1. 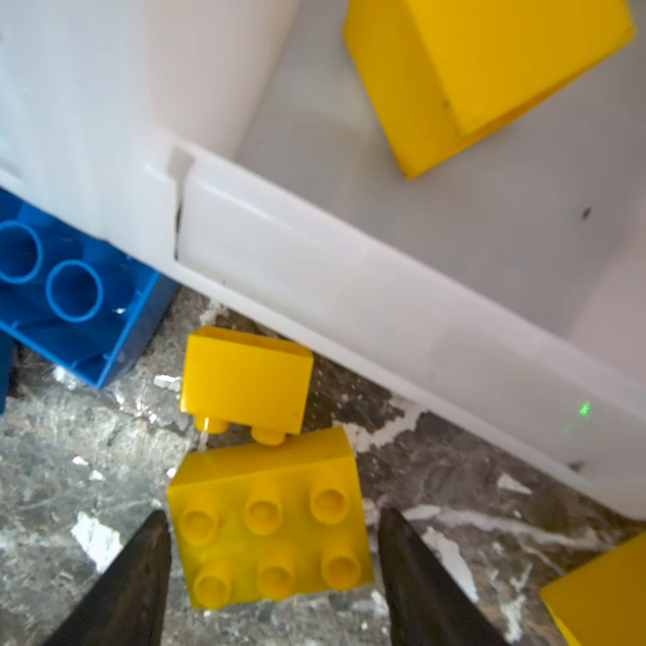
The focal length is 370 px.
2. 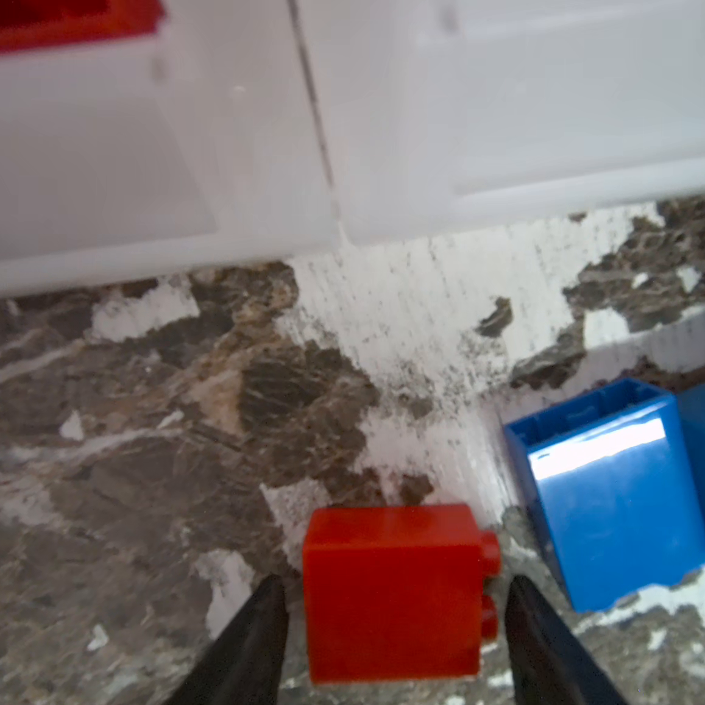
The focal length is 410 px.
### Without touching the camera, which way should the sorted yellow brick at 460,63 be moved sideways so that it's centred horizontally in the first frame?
left

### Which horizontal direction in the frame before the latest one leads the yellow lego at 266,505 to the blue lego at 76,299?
left

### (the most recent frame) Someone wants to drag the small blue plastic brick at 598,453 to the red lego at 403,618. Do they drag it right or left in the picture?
left

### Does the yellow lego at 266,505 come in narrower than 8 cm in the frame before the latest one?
yes

